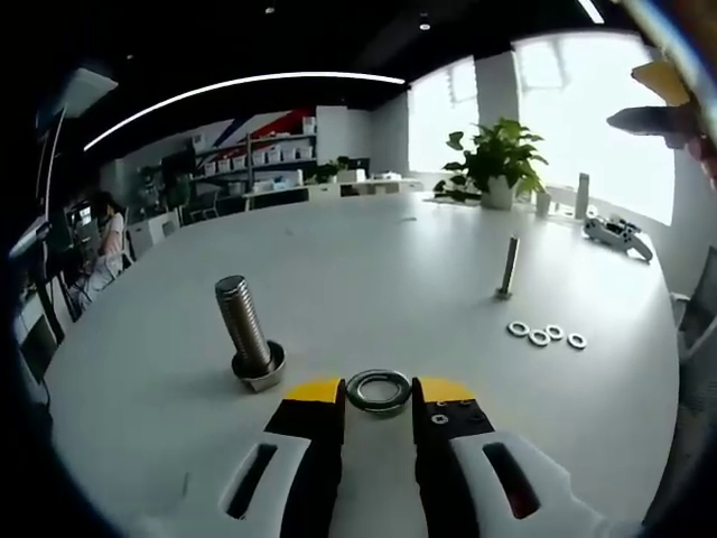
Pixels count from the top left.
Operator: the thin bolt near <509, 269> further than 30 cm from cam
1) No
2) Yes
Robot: 1
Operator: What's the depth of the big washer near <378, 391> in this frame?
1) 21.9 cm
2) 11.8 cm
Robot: 2
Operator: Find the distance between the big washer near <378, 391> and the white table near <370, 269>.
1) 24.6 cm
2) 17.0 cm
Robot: 2
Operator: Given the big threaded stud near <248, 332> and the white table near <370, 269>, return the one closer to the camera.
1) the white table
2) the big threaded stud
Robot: 2
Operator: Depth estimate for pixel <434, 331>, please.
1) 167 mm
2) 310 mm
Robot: 1
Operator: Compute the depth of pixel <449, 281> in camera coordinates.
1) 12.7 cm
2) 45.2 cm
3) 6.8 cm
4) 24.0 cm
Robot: 4
